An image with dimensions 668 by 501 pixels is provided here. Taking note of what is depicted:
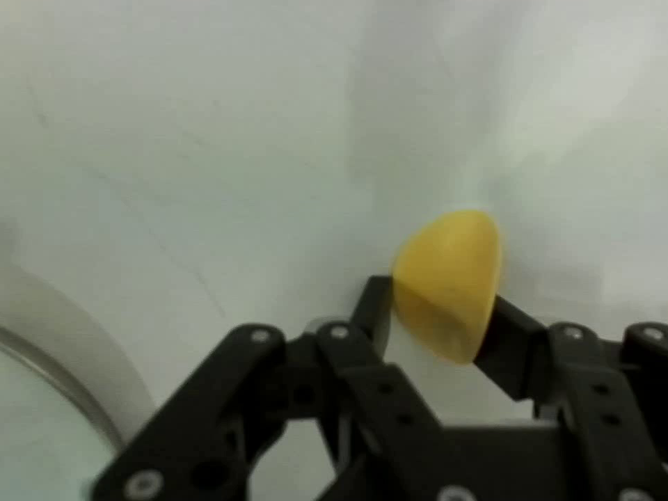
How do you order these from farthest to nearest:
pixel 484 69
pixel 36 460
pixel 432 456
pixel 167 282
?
1. pixel 36 460
2. pixel 167 282
3. pixel 484 69
4. pixel 432 456

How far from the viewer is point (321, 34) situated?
0.485 feet

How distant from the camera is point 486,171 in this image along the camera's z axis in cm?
16.0

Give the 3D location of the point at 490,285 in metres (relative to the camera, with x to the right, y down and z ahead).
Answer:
(0.046, 0.010, 0.151)

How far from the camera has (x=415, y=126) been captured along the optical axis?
15.6 centimetres

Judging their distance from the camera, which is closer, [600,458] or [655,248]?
[600,458]

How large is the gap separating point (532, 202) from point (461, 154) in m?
0.028

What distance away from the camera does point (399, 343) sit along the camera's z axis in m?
0.179

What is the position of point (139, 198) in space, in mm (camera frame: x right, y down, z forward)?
(-63, -17, 164)

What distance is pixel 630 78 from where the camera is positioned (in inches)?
6.02

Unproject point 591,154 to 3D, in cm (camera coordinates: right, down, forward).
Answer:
(7.9, -3.0, 15.9)

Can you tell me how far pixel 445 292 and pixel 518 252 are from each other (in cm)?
3.2

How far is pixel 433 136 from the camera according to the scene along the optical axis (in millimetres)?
157

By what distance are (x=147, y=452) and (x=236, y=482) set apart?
0.62 inches

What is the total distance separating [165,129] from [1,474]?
15.6cm

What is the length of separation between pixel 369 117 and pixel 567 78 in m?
0.059

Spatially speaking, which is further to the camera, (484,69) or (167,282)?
(167,282)

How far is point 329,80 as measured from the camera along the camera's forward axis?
151 millimetres

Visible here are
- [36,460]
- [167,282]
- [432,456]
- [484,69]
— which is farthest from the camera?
[36,460]

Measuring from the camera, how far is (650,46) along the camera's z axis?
15.0 centimetres

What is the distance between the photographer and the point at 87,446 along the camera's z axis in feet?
0.640

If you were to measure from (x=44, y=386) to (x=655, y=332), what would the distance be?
0.197 metres

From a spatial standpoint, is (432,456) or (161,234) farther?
(161,234)
